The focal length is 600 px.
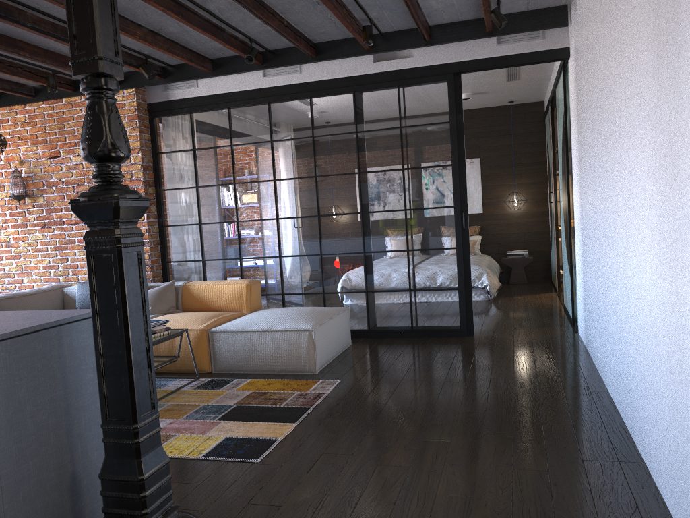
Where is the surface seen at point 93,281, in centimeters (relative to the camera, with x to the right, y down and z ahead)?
(-87, 6, 207)

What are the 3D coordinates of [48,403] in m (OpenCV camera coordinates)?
(-1.06, 0.50, 2.13)

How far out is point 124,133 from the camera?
2.08m

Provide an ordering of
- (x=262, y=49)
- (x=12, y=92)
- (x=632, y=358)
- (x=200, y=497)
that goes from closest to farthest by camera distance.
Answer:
(x=200, y=497), (x=632, y=358), (x=262, y=49), (x=12, y=92)

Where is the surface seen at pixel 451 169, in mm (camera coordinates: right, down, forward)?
(960, -837, 5371)

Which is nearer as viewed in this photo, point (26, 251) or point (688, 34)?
point (688, 34)

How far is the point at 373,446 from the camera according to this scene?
2990 millimetres

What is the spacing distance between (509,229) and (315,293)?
4.61 meters

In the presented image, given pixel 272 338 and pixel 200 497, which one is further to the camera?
pixel 272 338

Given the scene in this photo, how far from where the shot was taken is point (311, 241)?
19.0 feet

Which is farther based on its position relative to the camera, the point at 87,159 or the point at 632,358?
the point at 632,358

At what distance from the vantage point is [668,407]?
2147 millimetres

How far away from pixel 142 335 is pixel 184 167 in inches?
167

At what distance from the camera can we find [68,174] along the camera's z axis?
6.25 meters

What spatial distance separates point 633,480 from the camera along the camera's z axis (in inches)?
96.3

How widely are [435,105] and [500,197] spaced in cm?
431

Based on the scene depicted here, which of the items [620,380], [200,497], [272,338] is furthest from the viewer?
[272,338]

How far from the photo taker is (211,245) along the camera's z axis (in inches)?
240

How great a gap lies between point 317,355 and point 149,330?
2.42m

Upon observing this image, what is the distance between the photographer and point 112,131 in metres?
2.04

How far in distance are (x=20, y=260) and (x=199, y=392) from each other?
358 centimetres

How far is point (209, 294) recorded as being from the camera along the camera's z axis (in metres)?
5.50

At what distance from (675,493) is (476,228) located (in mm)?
7493
